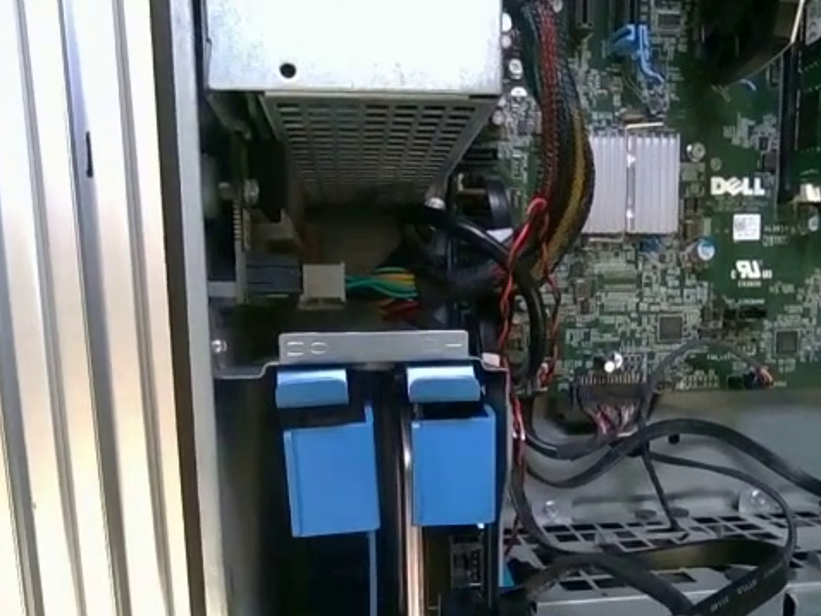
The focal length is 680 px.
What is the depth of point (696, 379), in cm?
31.2
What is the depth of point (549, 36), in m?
0.217
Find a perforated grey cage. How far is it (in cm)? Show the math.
Position in the image: (377, 81)
Endpoints: (259, 95), (498, 95)
Size in the image = 498 - 259 = 239 px
Actual size ≈ 5.1 cm
Distance = focal length * actual size / size in the image = 680 * 5.1 / 239 = 14.5 cm
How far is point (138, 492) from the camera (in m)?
0.312
